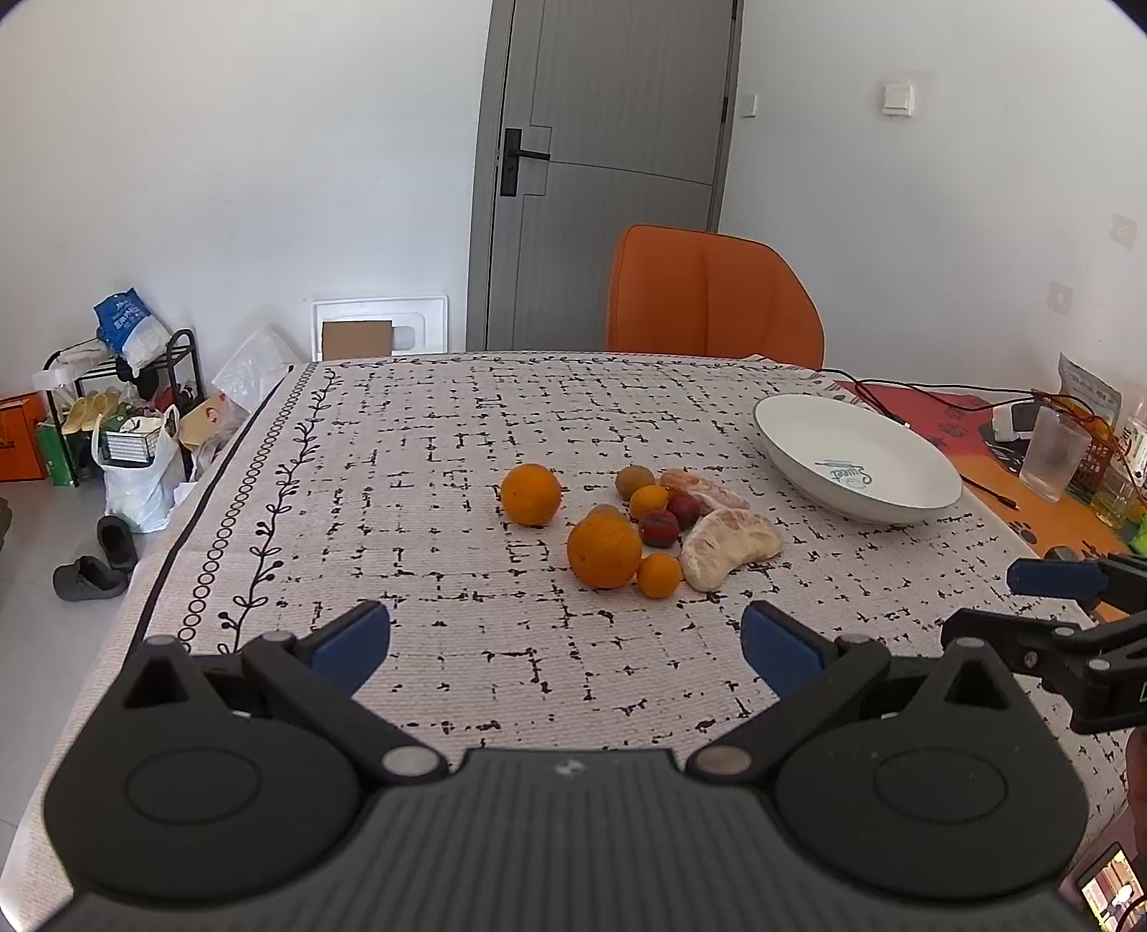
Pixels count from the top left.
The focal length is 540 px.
whats closer to the camera the white plate at (854, 461) or the small orange at (659, 574)
Answer:
The small orange
Width across the small orange at (659, 574), please.
Answer:
About 0.025 meters
Can you estimate how far the small orange at (659, 574) is from the white plate at (854, 461)?
Answer:
About 0.289 meters
